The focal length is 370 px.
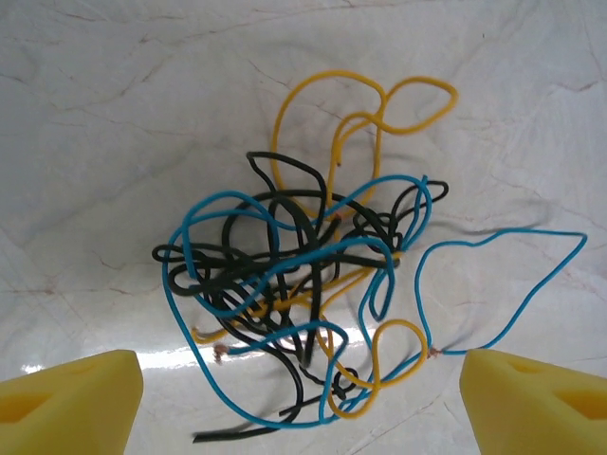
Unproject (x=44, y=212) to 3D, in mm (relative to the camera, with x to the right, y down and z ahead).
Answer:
(-83, -5, 120)

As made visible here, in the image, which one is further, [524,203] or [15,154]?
[524,203]

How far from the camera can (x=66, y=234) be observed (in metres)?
0.123

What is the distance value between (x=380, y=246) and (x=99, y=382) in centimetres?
10.0

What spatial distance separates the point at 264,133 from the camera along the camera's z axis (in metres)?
0.137

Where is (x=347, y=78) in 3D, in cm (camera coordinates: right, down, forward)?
(1.9, -5.8, 14.3)

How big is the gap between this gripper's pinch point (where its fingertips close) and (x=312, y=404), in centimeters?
7.7

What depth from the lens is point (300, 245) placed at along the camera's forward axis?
5.65 inches

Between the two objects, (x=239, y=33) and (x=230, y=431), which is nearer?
(x=239, y=33)

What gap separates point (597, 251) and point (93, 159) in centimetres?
24.0

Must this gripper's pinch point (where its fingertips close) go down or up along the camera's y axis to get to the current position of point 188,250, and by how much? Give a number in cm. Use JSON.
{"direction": "up", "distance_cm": 2.8}

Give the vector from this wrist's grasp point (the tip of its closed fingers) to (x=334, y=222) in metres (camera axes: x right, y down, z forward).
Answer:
(0.013, -0.038, 0.049)

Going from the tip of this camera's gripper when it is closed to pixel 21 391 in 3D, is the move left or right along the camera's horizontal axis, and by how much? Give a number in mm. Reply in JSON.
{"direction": "left", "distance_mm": 54}

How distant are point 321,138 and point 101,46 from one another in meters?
0.080

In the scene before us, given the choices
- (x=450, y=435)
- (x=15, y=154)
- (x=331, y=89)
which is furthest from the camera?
(x=450, y=435)

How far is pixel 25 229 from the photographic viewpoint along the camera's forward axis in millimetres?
119

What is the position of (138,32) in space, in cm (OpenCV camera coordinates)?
(-5.2, -6.4, 12.0)

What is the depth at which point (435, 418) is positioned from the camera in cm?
17.8

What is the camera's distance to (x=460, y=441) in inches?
7.29

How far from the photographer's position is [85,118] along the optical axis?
0.119m

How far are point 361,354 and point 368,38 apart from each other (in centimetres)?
13.0

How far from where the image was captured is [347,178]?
0.149 meters

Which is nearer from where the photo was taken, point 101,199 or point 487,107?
point 101,199

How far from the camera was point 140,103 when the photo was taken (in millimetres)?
123

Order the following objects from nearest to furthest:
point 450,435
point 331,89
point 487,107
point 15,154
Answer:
point 15,154 → point 331,89 → point 487,107 → point 450,435

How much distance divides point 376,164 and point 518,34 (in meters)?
0.089

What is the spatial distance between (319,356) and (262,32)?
0.418 ft
